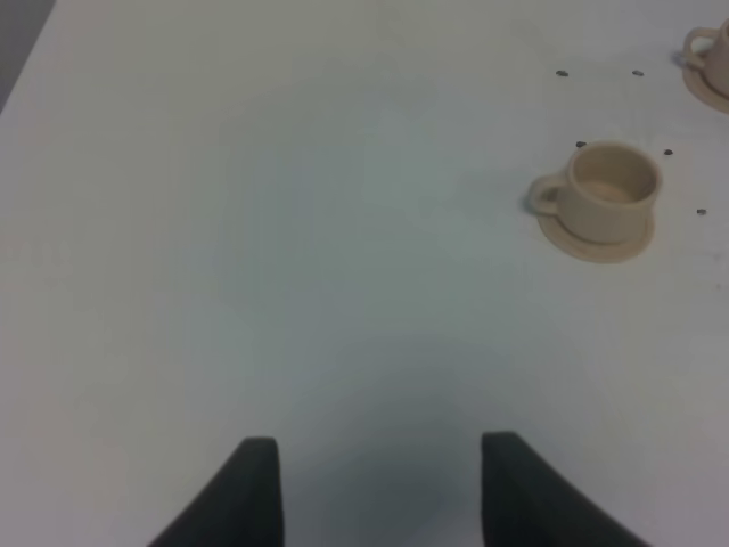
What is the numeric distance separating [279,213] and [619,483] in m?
0.231

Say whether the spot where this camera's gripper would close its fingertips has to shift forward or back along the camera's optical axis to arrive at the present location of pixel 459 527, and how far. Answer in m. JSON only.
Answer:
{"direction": "forward", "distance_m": 0.182}

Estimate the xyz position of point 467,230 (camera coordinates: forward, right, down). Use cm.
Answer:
(40.1, 5.6, -2.7)

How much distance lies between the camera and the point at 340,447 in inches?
12.78

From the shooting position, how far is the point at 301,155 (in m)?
0.435

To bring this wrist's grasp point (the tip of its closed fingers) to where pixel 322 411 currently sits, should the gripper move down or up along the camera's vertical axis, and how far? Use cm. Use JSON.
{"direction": "down", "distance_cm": 3.5}

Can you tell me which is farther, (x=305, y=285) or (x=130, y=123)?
(x=130, y=123)

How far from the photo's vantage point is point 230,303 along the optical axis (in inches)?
14.60

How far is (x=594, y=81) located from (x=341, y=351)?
0.269m

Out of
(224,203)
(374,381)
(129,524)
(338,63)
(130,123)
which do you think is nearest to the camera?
(129,524)

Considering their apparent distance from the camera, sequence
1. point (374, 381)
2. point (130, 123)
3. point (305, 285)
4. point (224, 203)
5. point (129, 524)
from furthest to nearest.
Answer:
point (130, 123), point (224, 203), point (305, 285), point (374, 381), point (129, 524)

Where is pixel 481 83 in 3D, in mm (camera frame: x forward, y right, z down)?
(475, 76, -133)

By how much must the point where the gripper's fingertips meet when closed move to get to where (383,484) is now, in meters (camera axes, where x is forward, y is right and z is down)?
(0.191, 0.002, 0.064)

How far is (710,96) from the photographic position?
0.467 metres

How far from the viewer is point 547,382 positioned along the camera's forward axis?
0.344m

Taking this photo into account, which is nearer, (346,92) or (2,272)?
(2,272)

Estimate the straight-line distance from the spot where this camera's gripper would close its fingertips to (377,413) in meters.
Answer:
0.214

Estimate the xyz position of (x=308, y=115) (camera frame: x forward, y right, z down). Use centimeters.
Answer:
(45.6, -4.1, -10.7)

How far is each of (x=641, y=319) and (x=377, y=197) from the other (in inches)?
6.42

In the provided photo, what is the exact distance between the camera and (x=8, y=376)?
34.4cm

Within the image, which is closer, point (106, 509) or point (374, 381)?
point (106, 509)

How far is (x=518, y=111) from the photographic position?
1.507 ft

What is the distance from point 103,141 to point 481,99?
24.7 centimetres

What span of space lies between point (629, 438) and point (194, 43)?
15.15 inches

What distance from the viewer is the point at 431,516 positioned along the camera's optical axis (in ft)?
1.009

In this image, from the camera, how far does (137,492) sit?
1.027 feet

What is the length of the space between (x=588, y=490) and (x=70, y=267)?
291mm
